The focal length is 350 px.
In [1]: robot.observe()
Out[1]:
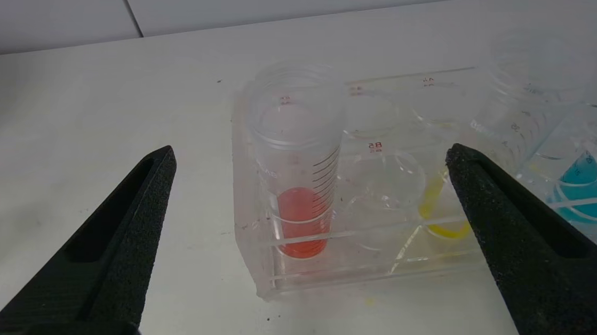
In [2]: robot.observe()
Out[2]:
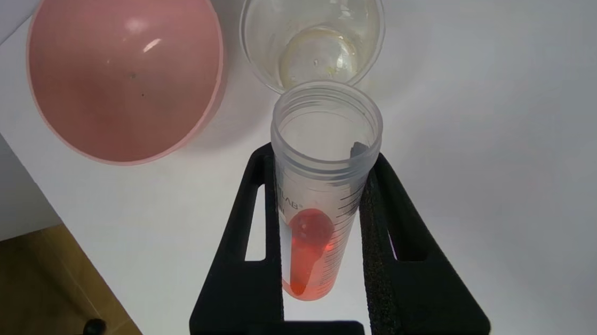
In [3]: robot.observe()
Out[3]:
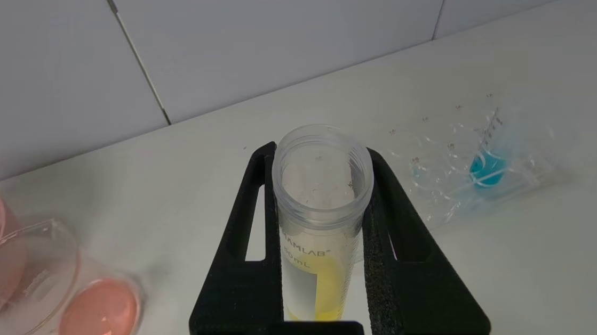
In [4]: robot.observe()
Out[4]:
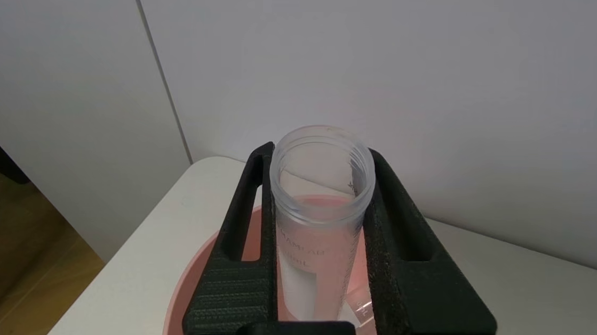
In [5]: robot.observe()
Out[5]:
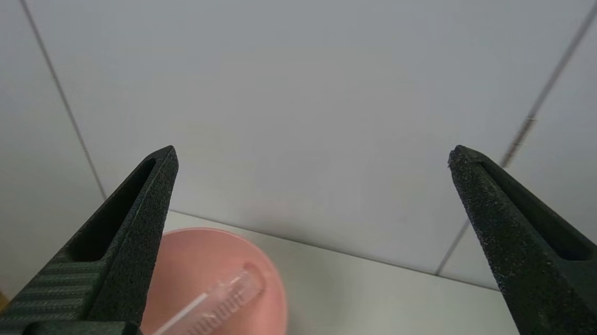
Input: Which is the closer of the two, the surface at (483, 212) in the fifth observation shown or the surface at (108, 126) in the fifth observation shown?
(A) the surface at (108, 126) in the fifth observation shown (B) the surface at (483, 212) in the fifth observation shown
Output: (B) the surface at (483, 212) in the fifth observation shown
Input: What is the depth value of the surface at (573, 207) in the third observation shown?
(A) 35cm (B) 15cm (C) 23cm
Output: (A) 35cm
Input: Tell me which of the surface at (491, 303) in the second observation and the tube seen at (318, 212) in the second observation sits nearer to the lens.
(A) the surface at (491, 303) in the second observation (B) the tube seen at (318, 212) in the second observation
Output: (B) the tube seen at (318, 212) in the second observation
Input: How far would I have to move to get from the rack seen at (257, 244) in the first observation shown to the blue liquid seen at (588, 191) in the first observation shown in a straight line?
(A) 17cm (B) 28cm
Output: (A) 17cm
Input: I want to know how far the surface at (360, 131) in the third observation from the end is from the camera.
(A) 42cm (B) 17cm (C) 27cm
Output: (A) 42cm
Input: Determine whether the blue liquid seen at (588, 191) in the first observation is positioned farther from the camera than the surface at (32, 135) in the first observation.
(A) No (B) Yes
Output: (A) No
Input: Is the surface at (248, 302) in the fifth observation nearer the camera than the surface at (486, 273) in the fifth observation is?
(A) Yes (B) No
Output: (A) Yes
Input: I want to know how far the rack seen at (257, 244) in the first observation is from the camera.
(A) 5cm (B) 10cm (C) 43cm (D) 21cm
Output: (D) 21cm
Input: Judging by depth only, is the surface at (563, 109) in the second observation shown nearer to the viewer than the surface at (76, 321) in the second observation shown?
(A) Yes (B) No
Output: (A) Yes
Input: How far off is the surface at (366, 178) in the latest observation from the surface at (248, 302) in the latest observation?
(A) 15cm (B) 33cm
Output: (A) 15cm
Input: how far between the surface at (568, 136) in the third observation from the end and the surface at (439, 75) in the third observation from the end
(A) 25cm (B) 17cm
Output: (B) 17cm
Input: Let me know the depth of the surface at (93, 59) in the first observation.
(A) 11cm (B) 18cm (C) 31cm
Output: (C) 31cm
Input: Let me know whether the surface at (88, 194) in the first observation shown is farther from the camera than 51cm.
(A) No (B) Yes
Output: (A) No
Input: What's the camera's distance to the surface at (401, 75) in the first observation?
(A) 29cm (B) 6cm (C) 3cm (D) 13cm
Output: (A) 29cm
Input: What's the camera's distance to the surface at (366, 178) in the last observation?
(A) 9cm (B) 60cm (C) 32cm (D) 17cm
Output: (C) 32cm
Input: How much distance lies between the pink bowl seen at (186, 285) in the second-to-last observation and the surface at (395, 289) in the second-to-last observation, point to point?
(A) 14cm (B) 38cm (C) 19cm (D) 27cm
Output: (A) 14cm
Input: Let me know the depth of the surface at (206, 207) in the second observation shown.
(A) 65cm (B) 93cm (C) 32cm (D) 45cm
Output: (C) 32cm
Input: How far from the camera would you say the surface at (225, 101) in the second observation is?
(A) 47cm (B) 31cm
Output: (B) 31cm
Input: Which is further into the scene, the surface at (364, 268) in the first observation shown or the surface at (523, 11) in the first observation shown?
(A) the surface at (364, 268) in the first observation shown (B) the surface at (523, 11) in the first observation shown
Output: (B) the surface at (523, 11) in the first observation shown
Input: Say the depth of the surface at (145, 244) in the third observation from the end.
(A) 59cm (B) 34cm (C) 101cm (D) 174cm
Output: (B) 34cm
